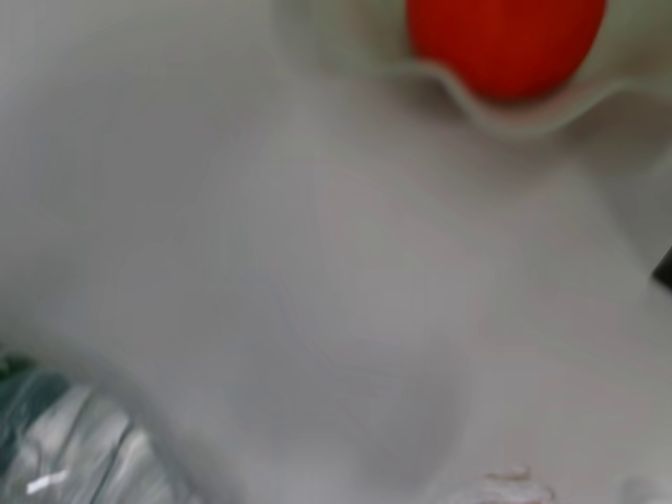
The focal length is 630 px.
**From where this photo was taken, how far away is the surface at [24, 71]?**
0.308 meters

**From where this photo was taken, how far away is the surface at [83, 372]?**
0.266 meters

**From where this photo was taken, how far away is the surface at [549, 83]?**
0.271 meters

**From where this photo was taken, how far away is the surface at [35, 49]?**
0.311 meters

